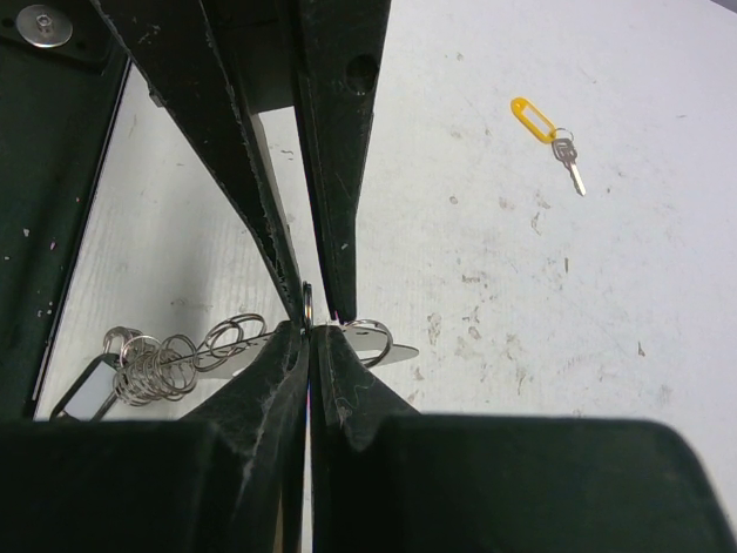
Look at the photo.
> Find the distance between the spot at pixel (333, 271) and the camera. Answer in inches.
5.8 inches.
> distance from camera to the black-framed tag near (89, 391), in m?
0.250 metres.
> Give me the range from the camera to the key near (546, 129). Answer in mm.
457 millimetres.
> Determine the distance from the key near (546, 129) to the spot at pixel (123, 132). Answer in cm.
34.4 centimetres.
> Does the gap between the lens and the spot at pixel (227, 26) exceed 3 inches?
Yes.
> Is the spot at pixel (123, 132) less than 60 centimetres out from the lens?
Yes.
